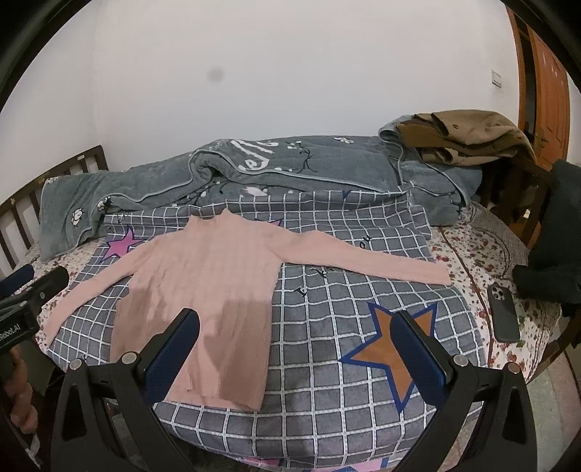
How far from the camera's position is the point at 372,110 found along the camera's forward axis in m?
0.810

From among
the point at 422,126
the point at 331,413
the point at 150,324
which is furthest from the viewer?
the point at 422,126

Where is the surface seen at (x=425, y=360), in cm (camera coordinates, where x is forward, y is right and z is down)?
(6.8, 5.1, 4.4)

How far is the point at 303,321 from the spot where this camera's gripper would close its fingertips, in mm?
235

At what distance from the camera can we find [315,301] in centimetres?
38.1

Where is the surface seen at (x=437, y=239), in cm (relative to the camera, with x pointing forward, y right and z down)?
(54.8, 40.6, -2.1)

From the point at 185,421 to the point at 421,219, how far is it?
708 millimetres

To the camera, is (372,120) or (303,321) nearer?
(303,321)

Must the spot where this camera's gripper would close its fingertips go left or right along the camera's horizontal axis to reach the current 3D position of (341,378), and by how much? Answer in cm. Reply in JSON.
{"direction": "right", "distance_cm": 6.5}

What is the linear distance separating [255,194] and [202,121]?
57.0 cm

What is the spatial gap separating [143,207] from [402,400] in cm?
82.8

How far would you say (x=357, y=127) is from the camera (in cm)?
86.1

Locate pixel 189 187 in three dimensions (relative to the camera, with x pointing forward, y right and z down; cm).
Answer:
(64.1, -33.5, -19.1)

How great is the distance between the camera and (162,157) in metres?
0.945

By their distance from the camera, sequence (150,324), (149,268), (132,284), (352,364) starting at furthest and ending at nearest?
1. (149,268)
2. (132,284)
3. (150,324)
4. (352,364)

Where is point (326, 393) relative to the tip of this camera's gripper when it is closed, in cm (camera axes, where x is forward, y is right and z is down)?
(13.2, 4.3, 16.7)

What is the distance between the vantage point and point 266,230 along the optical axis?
0.587 metres

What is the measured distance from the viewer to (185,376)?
0.889ft

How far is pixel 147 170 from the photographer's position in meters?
0.700

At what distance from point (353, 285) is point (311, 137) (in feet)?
2.218

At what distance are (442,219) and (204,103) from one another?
3.463ft

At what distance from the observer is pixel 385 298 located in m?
0.369

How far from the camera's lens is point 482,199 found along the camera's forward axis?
25.17 inches

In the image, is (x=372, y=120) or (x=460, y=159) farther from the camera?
(x=372, y=120)

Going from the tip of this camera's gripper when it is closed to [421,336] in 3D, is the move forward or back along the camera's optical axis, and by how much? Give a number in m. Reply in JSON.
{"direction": "back", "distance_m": 0.050}

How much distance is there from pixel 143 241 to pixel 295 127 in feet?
2.454

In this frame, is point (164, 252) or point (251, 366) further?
point (164, 252)
